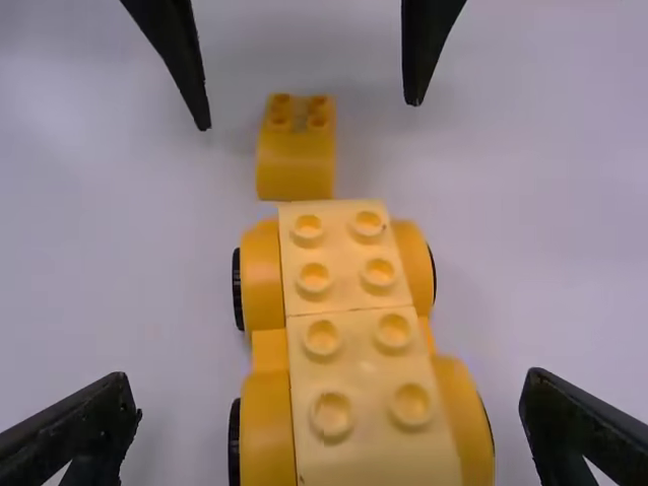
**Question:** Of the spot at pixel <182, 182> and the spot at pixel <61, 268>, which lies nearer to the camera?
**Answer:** the spot at pixel <61, 268>

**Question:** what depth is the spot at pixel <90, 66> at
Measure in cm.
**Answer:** 23.4 cm

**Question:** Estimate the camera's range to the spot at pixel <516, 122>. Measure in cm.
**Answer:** 21.5 cm

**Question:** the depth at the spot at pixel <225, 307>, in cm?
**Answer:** 13.9 cm

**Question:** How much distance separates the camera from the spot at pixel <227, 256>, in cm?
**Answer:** 15.3 cm

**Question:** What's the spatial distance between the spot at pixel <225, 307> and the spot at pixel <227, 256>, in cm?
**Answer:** 2.3 cm

